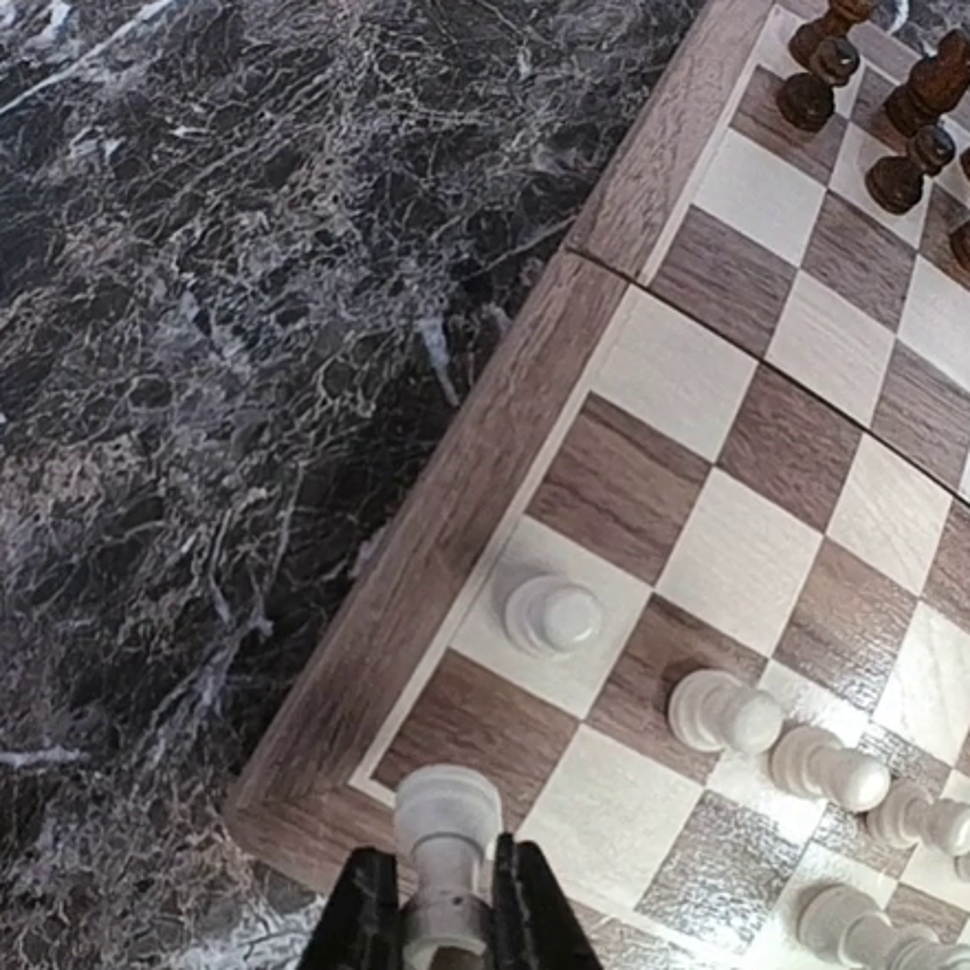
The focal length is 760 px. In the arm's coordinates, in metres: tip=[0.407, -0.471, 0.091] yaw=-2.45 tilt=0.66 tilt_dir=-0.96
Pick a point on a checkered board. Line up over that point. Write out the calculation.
Checkered board: pixel (828, 482)
Where the gripper would land: (427, 788)
Error right in the picture ≈ 0.089 m
Error up in the picture ≈ 0.064 m
Picture right, in the arm's axes = (cos(yaw), sin(yaw)) = (cos(-2.45), sin(-2.45)) = (-0.770, -0.638)
Picture up, in the arm's axes = (-sin(yaw), cos(yaw)) = (0.638, -0.770)
Move = error right × picture right + error up × picture up = 0.089 × (-0.770, -0.638) + 0.064 × (0.638, -0.770) = (-0.028, -0.106) m
Goal = tip + move = (0.407, -0.471) + (-0.028, -0.106) = (0.379, -0.577) m
Length of the move = √((-0.028)² + (-0.106)²) = 0.110 m
Lined up before moving (within 0.02 m)? 0.110 ≥ 0.02, so no
